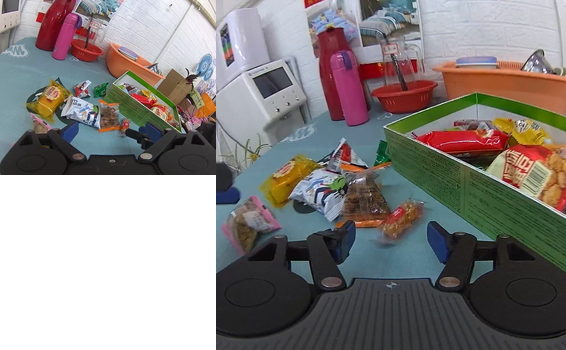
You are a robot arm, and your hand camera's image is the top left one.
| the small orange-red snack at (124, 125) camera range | 282 millimeters |
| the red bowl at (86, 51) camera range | 478 millimeters |
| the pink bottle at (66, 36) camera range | 389 millimeters |
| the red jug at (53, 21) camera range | 396 millimeters |
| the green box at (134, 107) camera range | 320 millimeters |
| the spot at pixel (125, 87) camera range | 444 millimeters |
